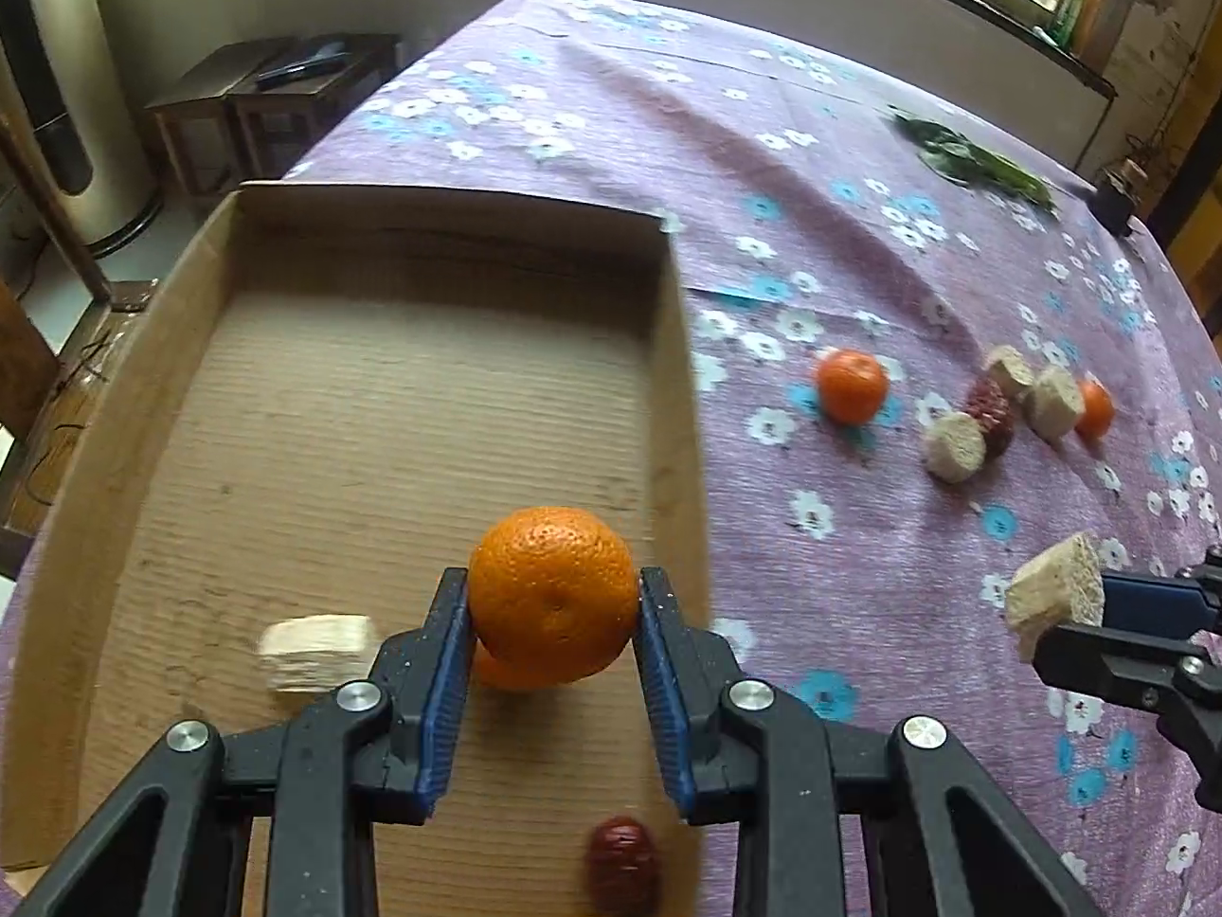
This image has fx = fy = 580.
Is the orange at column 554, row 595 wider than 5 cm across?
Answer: no
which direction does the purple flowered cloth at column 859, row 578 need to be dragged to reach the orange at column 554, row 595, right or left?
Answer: left
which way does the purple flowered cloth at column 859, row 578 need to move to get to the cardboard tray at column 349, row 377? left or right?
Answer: left
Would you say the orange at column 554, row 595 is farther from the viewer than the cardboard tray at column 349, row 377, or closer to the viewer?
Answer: closer
